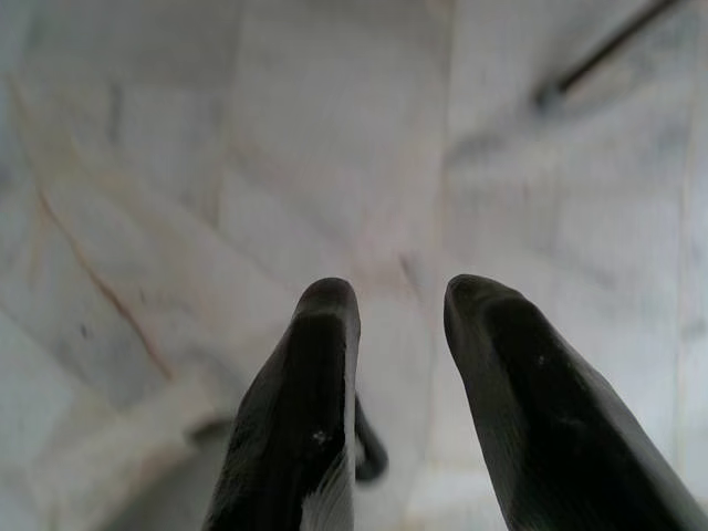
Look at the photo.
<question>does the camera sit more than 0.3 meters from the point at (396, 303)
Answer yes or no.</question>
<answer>Yes.</answer>
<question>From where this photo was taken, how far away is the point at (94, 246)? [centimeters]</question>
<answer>Approximately 80.2 centimeters.</answer>
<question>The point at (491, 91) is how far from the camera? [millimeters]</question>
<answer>Approximately 647 millimeters.</answer>
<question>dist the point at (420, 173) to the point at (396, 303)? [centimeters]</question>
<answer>Approximately 19.4 centimeters.</answer>
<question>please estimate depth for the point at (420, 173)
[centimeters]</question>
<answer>Approximately 65.3 centimeters.</answer>
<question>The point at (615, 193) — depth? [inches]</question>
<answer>Approximately 24.3 inches.</answer>
